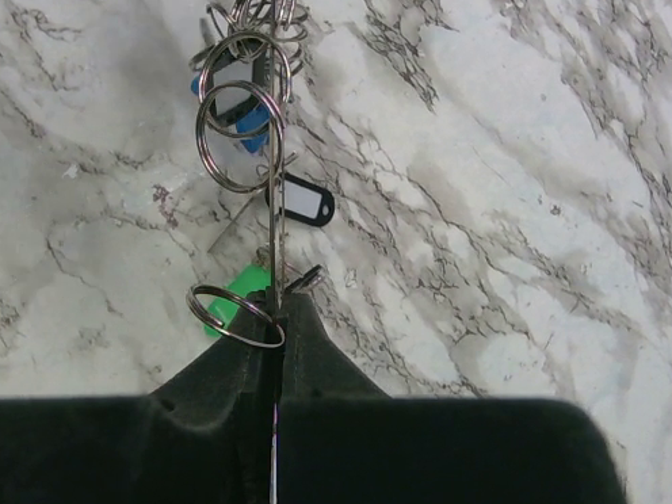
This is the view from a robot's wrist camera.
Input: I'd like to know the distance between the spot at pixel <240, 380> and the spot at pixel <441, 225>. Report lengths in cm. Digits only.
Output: 25.6
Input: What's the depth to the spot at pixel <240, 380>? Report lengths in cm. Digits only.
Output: 8.4
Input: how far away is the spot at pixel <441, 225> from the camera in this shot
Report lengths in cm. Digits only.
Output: 32.5
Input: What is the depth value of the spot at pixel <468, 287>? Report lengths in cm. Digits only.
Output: 32.7
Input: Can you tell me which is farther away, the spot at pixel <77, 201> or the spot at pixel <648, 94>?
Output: spot at pixel <648, 94>
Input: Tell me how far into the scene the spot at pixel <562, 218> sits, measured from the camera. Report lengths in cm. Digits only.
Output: 35.0
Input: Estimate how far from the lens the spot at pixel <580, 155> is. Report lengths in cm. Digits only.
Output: 35.8
